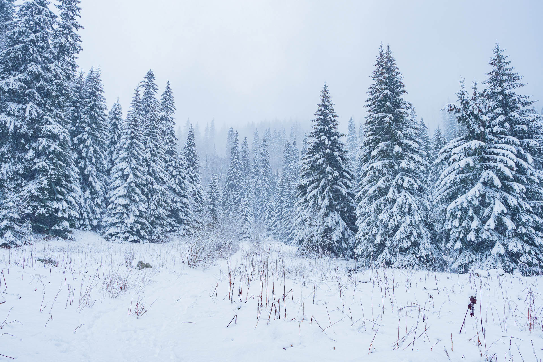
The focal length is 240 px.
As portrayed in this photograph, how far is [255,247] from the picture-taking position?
16469mm

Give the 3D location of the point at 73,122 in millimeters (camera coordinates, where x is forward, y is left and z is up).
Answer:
(22047, 18335, 5439)

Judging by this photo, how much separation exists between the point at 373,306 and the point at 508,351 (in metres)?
2.08

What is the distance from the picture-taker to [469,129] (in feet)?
44.1

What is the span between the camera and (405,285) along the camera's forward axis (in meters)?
6.28

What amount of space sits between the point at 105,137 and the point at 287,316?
27.3m

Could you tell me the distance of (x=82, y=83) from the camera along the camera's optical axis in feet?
77.4

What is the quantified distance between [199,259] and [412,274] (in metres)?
8.39

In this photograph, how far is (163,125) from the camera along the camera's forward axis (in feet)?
87.6

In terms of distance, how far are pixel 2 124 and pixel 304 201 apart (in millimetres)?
20340

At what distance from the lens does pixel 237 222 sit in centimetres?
3095

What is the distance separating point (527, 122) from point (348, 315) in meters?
16.2

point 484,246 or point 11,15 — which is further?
point 11,15

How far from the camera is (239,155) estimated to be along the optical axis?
2109 inches

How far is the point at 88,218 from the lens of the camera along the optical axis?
21938mm

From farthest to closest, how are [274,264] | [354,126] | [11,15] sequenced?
[354,126], [11,15], [274,264]

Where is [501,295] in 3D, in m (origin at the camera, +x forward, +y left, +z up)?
(5.41, -5.24, -2.61)

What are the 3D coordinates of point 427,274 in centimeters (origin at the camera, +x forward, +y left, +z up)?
(851, -557, -335)

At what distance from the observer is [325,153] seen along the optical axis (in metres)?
18.9

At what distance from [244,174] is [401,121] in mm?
43030

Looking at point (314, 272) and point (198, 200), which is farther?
point (198, 200)

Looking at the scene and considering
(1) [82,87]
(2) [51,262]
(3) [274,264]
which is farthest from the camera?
(1) [82,87]

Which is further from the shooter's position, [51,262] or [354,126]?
[354,126]
